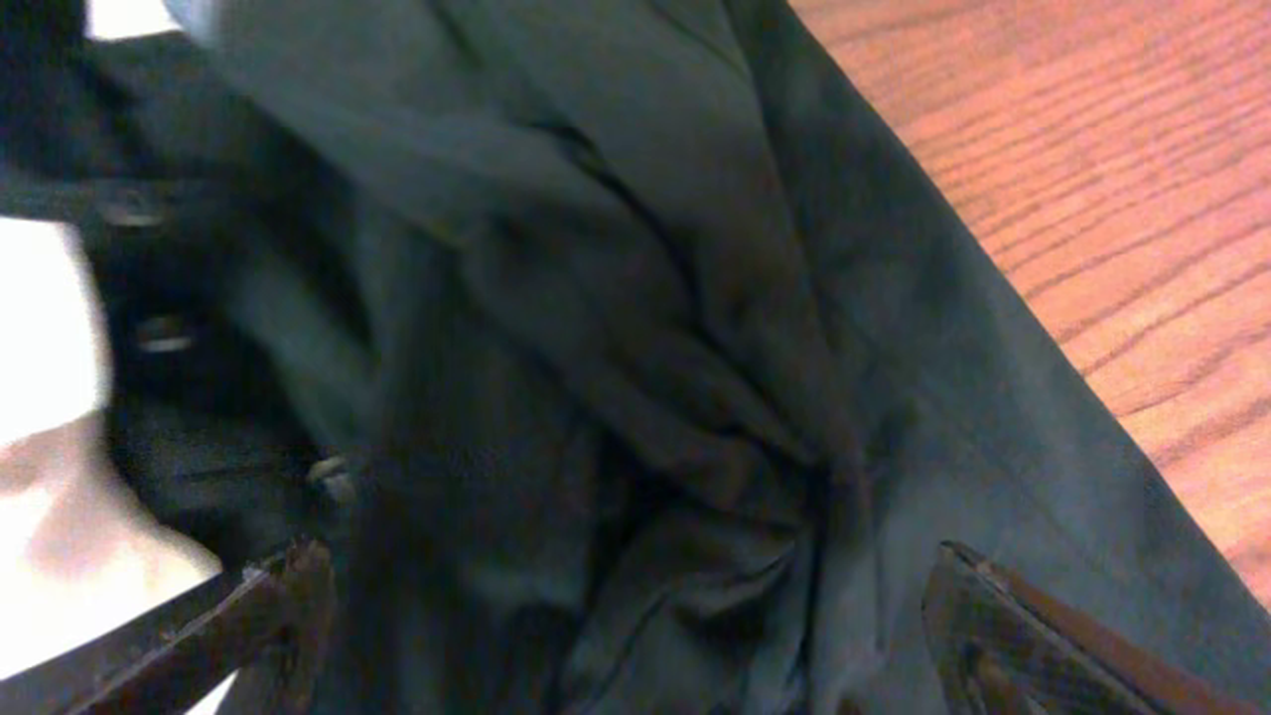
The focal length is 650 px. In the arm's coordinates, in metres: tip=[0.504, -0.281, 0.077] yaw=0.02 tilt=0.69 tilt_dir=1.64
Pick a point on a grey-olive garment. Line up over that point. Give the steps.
Grey-olive garment: at (672, 366)
Going straight down, the gripper lands at: (641, 563)
Gap right in the image ≈ 0.009 m
Gap up in the image ≈ 0.052 m
Image right, in the arm's axes = (cos(yaw), sin(yaw)) = (cos(0.02), sin(0.02)) = (1.000, 0.020)
Image up, in the arm's axes = (-sin(yaw), cos(yaw)) = (-0.020, 1.000)
Move = gap right × image right + gap up × image up = 0.009 × (1.000, 0.020) + 0.052 × (-0.020, 1.000) = (0.008, 0.052) m
Target = tip + move = (0.504, -0.281) + (0.008, 0.052) = (0.512, -0.229) m
Distance to move = √(0.008² + 0.052²) = 0.053 m
Lined up before moving (within 0.02 m)? 0.053 ≥ 0.02, so no
